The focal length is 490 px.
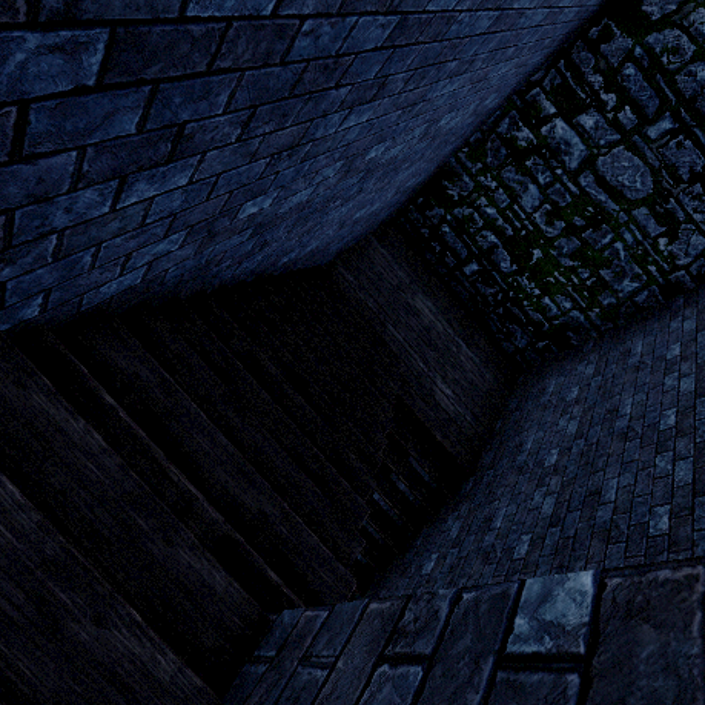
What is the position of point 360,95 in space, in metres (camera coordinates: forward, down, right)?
(2.61, -1.36, 0.04)

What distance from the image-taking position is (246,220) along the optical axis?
2.97 metres

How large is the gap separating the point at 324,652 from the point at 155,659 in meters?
0.50

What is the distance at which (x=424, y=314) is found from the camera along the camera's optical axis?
8802 mm

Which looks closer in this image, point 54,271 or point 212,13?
point 212,13

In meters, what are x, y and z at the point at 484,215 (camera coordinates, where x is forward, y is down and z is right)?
(8.60, -2.39, 2.31)

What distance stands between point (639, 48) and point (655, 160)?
1462 mm

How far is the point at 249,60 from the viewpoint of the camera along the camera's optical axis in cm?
159

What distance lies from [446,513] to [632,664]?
6.85m

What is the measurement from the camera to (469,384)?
28.4ft

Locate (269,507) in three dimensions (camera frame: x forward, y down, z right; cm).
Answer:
(251, 79, -42)

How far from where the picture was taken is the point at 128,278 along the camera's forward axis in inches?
93.4

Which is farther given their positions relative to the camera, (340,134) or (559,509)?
(559,509)

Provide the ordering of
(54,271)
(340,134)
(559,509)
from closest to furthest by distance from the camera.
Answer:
(54,271)
(340,134)
(559,509)

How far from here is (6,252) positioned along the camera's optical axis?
1.50 m

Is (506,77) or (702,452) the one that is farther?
(506,77)

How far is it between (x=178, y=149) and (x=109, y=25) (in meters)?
0.65

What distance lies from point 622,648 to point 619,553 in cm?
428

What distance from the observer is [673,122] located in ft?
21.8

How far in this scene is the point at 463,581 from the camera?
18.5 ft

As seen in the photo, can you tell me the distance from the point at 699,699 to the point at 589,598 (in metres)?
0.26

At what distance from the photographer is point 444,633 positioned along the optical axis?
110 centimetres

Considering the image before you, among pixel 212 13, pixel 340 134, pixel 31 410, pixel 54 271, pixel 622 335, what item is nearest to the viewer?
pixel 212 13
